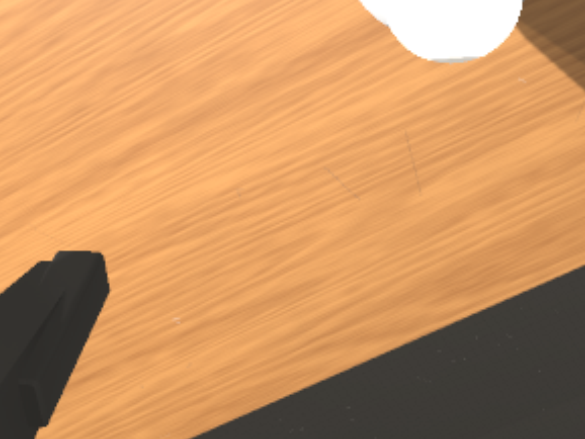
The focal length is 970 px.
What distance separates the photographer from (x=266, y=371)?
0.428m

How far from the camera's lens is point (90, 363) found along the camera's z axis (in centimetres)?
43.2

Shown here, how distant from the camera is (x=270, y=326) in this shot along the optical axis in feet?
1.357

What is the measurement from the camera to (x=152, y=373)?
1.420 feet
